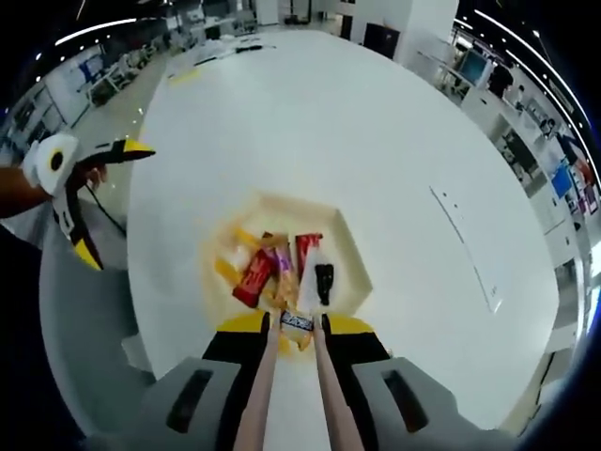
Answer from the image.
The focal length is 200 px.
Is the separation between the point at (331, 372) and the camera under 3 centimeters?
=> No
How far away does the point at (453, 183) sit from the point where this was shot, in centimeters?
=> 34.1 centimeters
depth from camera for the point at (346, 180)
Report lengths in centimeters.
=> 32.5 centimeters
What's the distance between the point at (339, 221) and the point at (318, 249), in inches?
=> 1.8 inches
